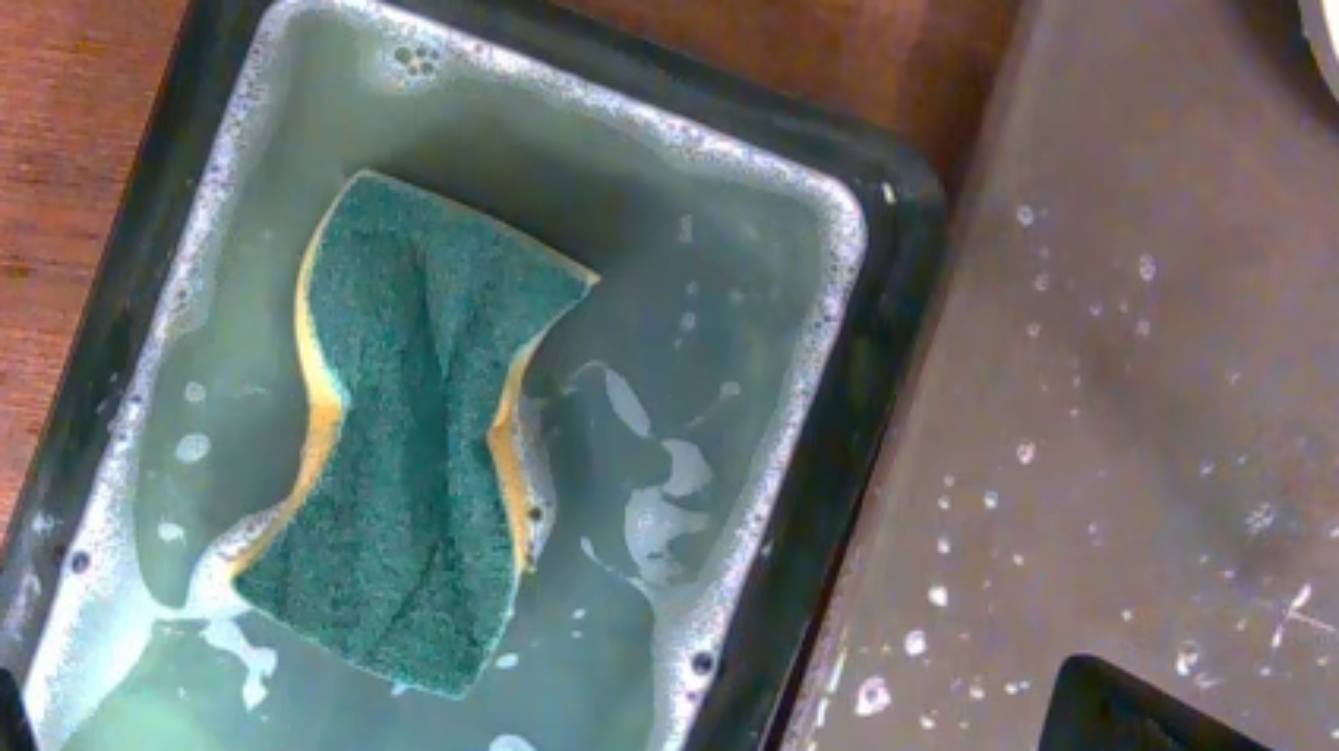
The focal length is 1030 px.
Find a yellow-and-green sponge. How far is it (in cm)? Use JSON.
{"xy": [421, 424], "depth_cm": 25.0}
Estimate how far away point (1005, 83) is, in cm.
29.1
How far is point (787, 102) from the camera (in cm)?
26.6
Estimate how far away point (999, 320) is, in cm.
29.3
